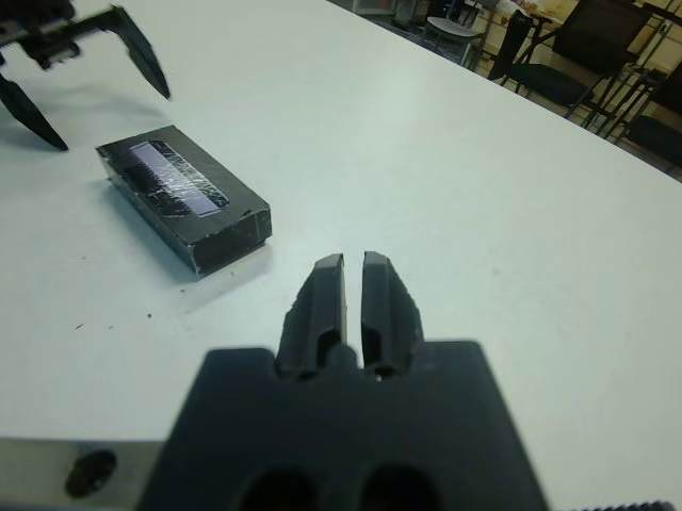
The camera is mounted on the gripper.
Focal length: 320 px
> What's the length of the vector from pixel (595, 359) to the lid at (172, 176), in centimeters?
30
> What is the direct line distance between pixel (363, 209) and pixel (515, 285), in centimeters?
13
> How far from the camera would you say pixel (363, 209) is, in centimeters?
26
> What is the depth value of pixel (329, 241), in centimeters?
23
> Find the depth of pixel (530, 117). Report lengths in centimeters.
45
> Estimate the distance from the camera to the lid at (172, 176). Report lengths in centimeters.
20
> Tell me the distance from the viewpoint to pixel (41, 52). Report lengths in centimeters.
22
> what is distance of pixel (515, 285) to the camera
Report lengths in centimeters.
23
